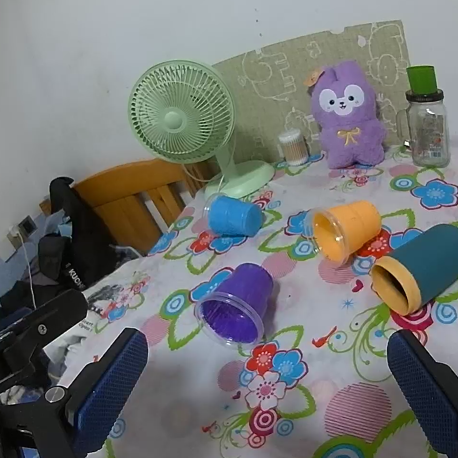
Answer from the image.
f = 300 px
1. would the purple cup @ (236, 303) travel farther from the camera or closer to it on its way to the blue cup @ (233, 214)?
farther
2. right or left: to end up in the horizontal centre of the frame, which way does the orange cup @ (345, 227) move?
left
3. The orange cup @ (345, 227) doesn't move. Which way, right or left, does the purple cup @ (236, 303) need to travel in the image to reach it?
right
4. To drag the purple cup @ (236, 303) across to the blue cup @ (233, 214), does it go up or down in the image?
up
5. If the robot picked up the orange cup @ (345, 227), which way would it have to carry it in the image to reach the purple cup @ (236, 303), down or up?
down
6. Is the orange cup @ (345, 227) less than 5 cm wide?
no
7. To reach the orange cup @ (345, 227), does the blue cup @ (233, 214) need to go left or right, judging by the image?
right
